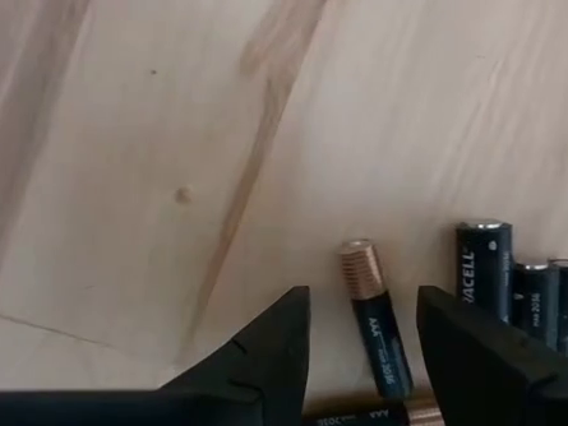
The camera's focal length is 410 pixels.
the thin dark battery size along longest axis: 45 mm.
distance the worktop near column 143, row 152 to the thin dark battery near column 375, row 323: 70 mm.
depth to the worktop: 95 mm.
